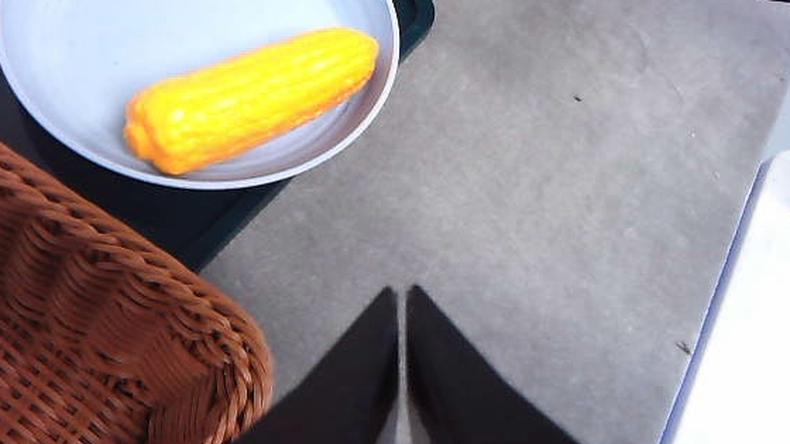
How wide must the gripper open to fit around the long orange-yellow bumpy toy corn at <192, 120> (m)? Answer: roughly 0.045 metres
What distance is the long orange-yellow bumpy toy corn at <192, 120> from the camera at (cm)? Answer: roughly 29.9 centimetres
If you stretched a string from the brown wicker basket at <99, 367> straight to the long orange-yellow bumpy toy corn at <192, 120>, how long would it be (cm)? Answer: roughly 11.3 centimetres
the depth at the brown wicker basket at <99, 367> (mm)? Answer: roughly 270 millimetres
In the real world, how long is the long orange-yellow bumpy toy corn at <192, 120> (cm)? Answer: roughly 13.5 centimetres
